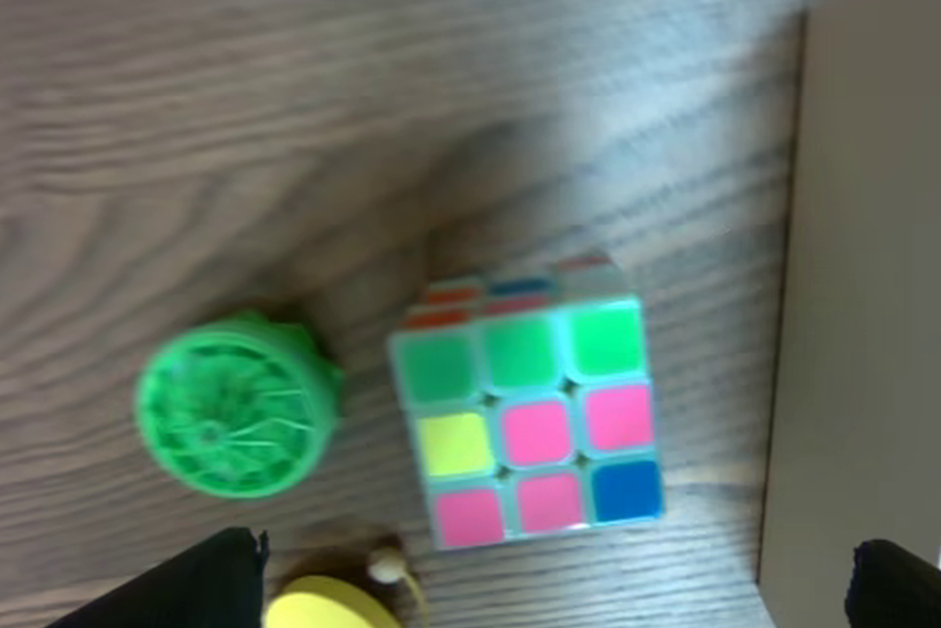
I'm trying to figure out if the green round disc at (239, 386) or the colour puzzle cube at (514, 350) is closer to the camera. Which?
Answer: The colour puzzle cube.
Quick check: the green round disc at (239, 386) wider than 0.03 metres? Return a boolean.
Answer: True
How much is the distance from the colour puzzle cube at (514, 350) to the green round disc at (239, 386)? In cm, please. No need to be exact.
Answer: 9 centimetres.
